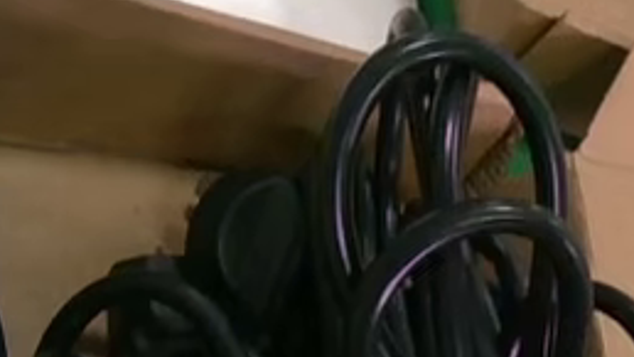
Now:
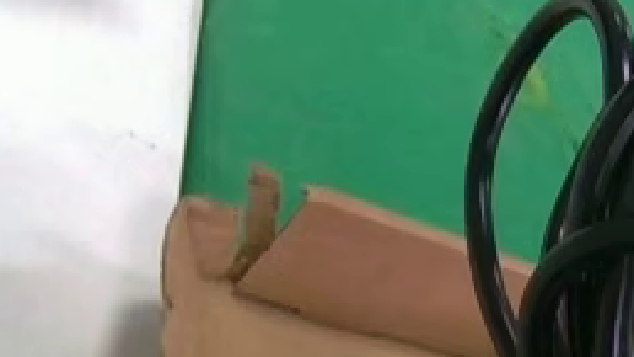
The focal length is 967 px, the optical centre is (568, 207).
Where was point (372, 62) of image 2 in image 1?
out of view
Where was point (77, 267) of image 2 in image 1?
out of view
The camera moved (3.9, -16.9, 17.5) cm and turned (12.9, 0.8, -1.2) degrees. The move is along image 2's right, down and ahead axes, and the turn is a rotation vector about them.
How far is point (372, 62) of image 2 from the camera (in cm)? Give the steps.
Same point in image 1: out of view, so can't triangulate
Depth by eye ≈ 44.9 cm
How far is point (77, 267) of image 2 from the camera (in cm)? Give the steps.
Same point in image 1: out of view, so can't triangulate
Depth by eye ≈ 29.5 cm
